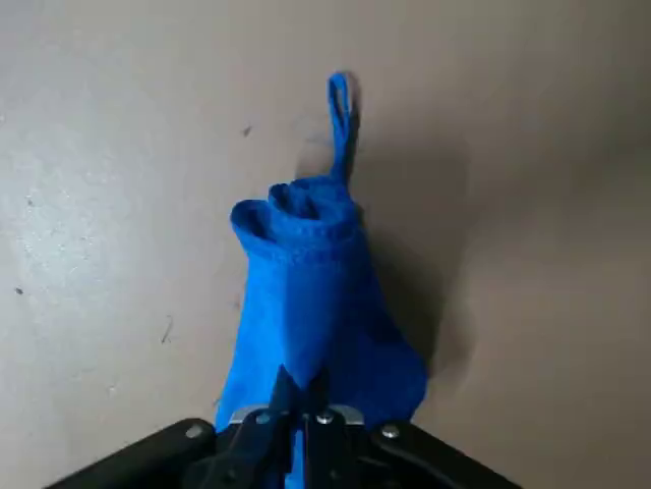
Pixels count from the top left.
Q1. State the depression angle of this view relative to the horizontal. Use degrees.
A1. 69

